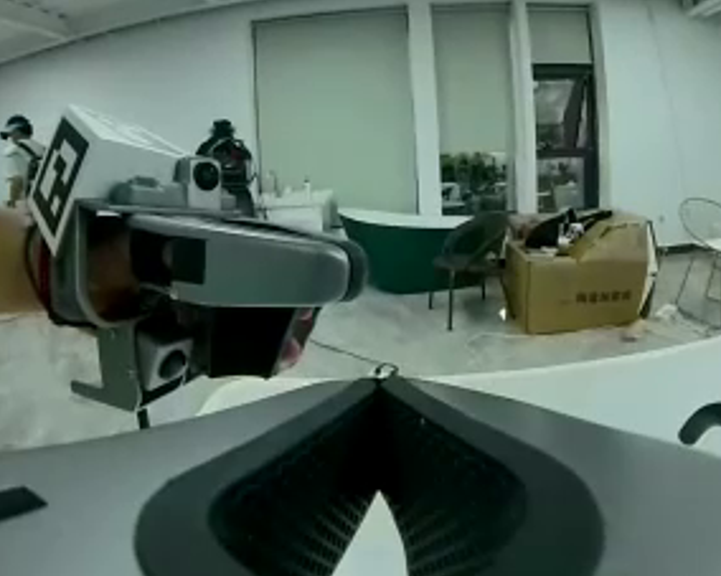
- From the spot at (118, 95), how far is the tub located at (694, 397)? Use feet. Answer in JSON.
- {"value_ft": 16.4}
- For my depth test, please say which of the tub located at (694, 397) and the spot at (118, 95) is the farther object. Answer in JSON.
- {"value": "spot at (118, 95)"}
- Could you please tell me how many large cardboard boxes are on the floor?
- There is one large cardboard box on the floor.
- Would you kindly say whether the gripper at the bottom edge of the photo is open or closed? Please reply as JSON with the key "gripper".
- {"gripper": "closed"}
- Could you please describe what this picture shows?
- The picture shows a wide-angle view of a bright room from a gripper's camera, with another hand-held device bearing a black-and-white marker on the left and a green tub, chairs and a cardboard box in the background.
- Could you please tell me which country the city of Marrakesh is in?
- Morocco
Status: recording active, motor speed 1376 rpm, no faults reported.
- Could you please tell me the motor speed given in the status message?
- The motor speed is 1376 rpm.
